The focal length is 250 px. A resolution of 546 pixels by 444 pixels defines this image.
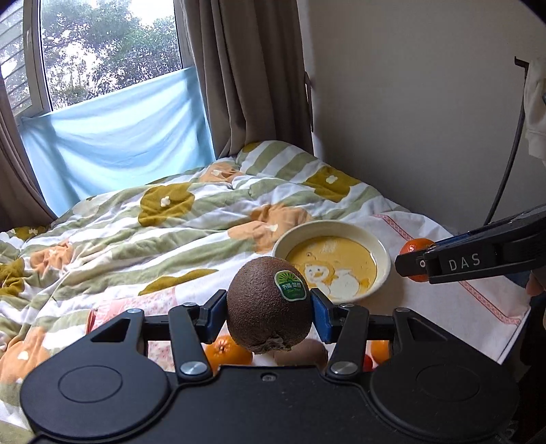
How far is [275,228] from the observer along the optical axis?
82.5 centimetres

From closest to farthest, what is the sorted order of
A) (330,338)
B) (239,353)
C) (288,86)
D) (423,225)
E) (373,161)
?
(330,338), (239,353), (423,225), (373,161), (288,86)

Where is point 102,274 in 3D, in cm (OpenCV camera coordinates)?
(-56.8, 12.7, 73.2)

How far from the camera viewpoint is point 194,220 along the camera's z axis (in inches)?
35.18

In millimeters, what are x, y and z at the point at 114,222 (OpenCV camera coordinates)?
(-653, -64, 938)

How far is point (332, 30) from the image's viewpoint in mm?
941

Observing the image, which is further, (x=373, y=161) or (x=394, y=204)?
(x=373, y=161)

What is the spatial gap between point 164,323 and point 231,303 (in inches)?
1.65

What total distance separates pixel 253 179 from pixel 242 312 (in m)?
0.97

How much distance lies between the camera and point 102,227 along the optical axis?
0.92 meters

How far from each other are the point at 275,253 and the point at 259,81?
3.644 ft

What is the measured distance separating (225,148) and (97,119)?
0.80 m

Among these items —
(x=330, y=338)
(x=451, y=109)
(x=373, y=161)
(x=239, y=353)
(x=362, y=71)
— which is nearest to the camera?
(x=330, y=338)

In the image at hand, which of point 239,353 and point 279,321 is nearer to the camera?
point 279,321

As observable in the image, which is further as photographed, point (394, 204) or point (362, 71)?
point (362, 71)

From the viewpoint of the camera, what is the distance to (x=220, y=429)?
0.04m

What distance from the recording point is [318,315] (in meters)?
0.12

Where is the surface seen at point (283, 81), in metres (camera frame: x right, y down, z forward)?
(0.081, -0.889, 1.264)

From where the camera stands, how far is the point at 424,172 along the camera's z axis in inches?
34.27

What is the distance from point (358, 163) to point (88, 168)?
5.065ft

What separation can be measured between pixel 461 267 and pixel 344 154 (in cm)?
133.1

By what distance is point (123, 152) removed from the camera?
1.27 m

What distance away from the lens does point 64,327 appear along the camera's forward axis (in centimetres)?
56.7
